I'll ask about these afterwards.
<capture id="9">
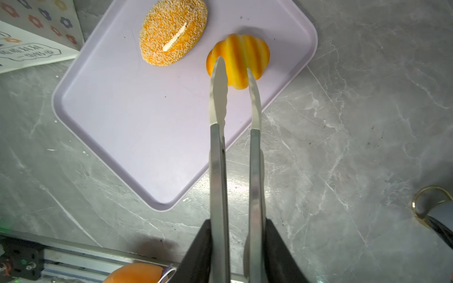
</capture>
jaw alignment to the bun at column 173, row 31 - Left: 0.081 m and up: 0.108 m.
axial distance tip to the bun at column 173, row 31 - 0.180 m.
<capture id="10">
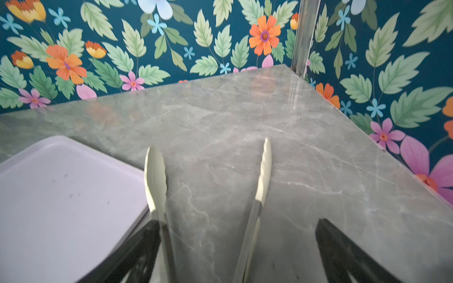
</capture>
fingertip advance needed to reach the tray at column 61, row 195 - 0.094 m.
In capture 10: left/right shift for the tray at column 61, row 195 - Left: 0.229 m.
